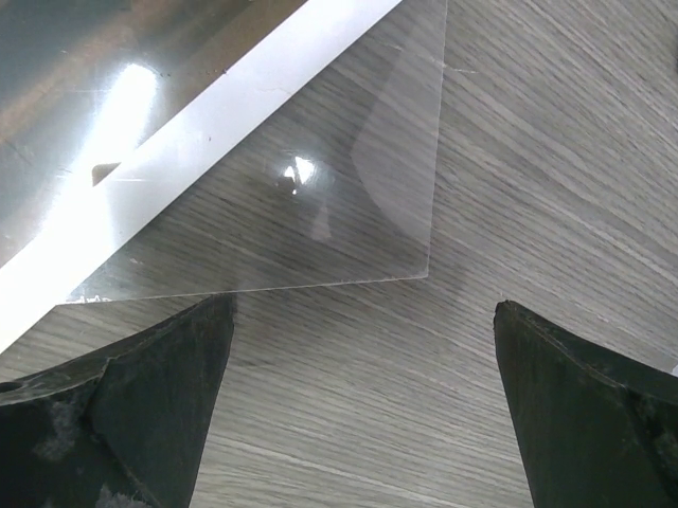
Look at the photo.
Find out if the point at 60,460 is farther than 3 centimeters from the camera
Yes.
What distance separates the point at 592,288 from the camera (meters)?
0.190 meters.
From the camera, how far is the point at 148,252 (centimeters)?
14.5 centimeters.
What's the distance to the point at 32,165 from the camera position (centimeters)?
12.9 centimeters.
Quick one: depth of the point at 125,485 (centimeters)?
8.9 centimeters.
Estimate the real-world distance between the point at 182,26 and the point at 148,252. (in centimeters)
6.6 centimeters.
